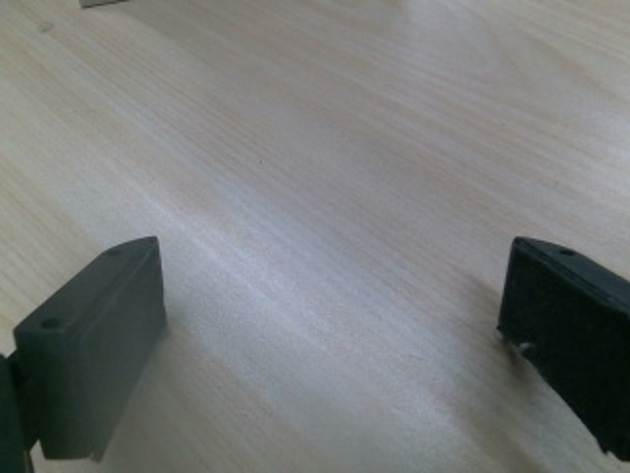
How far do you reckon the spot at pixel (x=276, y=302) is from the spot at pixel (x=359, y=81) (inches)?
3.2in.
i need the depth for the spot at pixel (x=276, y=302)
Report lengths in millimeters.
106mm.
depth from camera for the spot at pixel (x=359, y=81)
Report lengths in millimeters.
145mm.
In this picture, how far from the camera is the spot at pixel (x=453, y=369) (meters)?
0.101m.
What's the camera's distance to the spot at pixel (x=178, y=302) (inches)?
4.1in.
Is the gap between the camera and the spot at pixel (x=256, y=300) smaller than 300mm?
Yes.
